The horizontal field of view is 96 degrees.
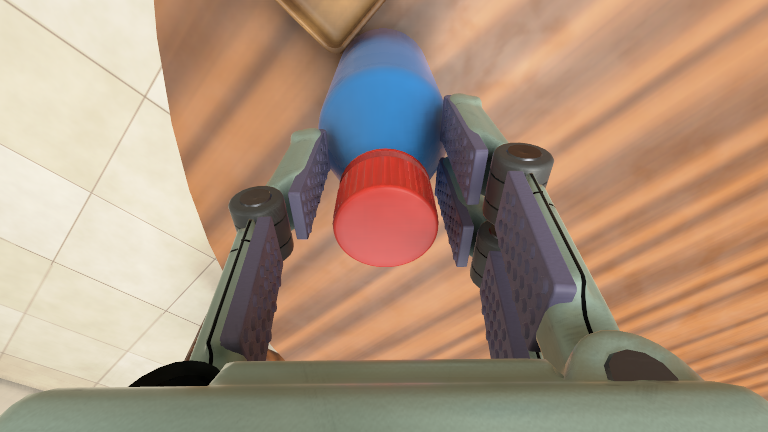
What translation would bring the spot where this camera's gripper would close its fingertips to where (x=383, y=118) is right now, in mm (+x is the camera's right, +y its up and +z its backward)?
(0, 18, 6)

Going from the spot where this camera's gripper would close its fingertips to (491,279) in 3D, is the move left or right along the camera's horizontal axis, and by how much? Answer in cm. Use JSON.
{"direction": "right", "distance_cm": 2.9}

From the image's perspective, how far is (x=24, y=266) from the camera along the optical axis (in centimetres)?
137.6

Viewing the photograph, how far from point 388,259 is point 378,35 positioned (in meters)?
0.14

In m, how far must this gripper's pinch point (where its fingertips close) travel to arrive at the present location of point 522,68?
0.16

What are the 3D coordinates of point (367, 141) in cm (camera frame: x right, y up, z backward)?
(-0.6, 2.6, -12.0)

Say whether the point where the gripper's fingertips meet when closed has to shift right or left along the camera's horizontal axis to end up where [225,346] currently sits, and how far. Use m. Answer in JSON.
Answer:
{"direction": "left", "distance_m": 0.028}

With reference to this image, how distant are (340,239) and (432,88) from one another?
0.257 feet

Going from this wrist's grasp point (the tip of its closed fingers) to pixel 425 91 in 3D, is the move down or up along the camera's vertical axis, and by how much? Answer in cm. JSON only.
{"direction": "up", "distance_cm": 3.2}

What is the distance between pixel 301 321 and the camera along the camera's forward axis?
39.5cm

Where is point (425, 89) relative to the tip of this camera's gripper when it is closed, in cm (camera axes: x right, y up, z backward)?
(1.7, 3.3, -0.9)

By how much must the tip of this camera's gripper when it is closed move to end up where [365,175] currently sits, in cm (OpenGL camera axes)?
(-0.5, -0.6, 2.9)

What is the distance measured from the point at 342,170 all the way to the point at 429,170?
3.3 centimetres

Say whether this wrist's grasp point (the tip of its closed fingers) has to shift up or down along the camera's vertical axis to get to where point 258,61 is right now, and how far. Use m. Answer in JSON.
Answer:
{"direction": "up", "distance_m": 0.083}

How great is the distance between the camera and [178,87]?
23.5cm

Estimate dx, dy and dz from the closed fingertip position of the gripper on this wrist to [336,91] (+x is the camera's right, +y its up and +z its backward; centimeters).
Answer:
(-1.9, 3.3, -1.2)

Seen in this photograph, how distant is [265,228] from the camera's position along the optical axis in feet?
0.28

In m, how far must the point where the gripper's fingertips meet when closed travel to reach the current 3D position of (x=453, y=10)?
0.14

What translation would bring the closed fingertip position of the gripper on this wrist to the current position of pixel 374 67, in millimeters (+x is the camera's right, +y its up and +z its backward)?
(-4, 43, -10)

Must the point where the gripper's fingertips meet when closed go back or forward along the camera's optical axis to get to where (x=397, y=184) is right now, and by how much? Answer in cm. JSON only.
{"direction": "back", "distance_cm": 3.4}
